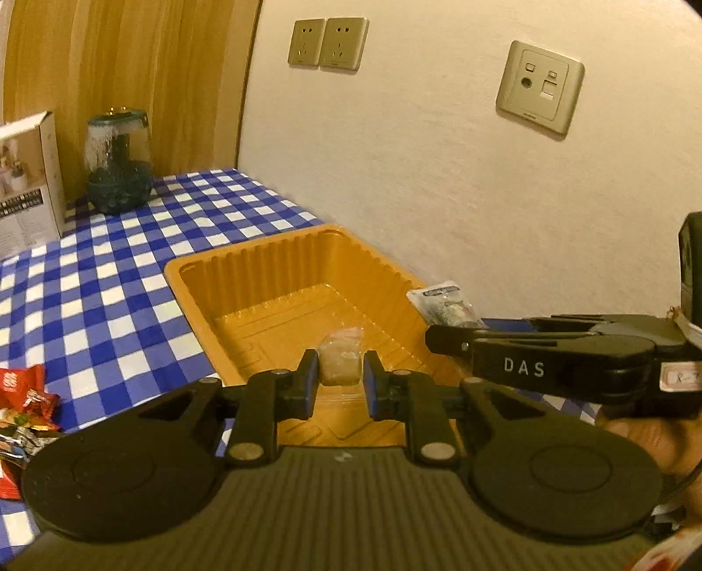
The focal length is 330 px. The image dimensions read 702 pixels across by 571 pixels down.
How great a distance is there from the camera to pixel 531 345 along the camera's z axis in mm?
124

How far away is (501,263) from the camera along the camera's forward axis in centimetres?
34.9

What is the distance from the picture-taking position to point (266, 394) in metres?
0.09

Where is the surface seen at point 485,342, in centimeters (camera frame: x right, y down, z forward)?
(7.1, 3.2, 14.7)

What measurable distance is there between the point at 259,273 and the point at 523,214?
292mm

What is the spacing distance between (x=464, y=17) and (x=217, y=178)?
0.54 metres

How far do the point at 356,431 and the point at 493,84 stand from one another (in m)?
0.37

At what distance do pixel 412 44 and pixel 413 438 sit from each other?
435 millimetres

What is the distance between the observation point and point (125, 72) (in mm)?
400

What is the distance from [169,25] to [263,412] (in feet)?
2.16

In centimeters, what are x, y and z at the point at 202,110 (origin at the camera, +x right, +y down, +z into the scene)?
(-28.0, -33.7, 56.1)

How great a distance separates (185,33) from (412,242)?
1.838 ft

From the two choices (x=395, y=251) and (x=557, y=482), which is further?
(x=395, y=251)

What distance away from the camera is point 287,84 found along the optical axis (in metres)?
0.51

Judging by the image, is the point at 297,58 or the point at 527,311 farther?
the point at 297,58

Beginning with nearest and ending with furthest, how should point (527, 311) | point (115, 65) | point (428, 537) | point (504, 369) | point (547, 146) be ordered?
point (428, 537) → point (504, 369) → point (547, 146) → point (527, 311) → point (115, 65)

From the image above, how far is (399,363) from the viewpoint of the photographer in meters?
0.31

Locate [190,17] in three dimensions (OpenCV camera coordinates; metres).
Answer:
(-0.281, -0.484, 0.416)

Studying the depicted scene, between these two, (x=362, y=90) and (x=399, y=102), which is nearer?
(x=399, y=102)

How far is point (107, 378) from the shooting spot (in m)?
0.22

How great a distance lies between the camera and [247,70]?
0.57 meters

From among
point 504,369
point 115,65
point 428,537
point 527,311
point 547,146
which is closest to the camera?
point 428,537

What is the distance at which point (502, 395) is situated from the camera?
0.08 metres
